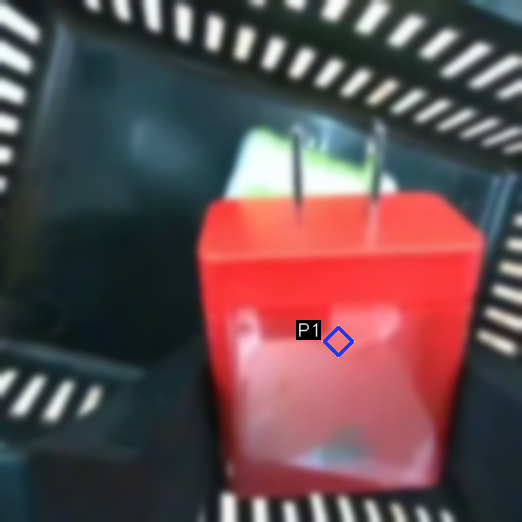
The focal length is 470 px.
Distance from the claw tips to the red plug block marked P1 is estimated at 0.033 m.
